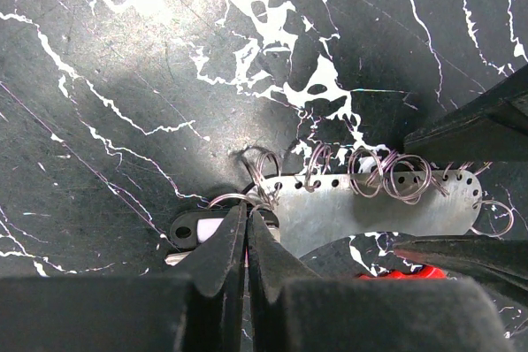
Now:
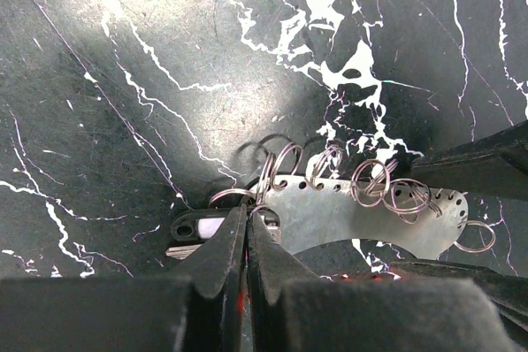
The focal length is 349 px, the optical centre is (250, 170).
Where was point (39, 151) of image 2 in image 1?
[19, 215]
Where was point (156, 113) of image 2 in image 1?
[126, 161]
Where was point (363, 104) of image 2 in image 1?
[336, 117]
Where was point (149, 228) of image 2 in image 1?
[139, 272]
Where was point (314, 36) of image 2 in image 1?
[271, 60]
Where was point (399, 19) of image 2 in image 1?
[356, 27]
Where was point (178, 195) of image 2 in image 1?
[162, 235]
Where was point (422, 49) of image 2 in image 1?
[386, 52]
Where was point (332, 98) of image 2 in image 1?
[301, 117]
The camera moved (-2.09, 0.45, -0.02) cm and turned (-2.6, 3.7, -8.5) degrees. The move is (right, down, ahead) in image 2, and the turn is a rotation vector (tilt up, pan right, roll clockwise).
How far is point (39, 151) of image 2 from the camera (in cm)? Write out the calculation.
Same point in image 1: (19, 215)
Lens distortion: small
With the camera's turn undone = (19, 215) rotated by (2.6, -3.7, 8.5) degrees = (-17, 163)
Parallax in x = -17 − 39 = -56 px
Pixels from centre = -17 − 250 = -267 px
Depth = (focal length × move right − pixels from centre × move ahead) / parallax = (349 × (-2.09) − (-267) × (-0.02)) / (-56) = (-729.41 − 5.34) / (-56) = -734.75 / (-56) = 13.1 cm
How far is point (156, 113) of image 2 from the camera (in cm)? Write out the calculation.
Same point in image 1: (126, 161)
Lens distortion: small
With the camera's turn undone = (126, 161) rotated by (2.6, -3.7, 8.5) degrees = (104, 124)
Parallax in x = 104 − 156 = -52 px
Pixels from centre = 104 − 250 = -146 px
Depth = (focal length × move right − pixels from centre × move ahead) / parallax = (349 × (-2.09) − (-146) × (-0.02)) / (-52) = (-729.41 − 2.92) / (-52) = -732.33 / (-52) = 14.1 cm
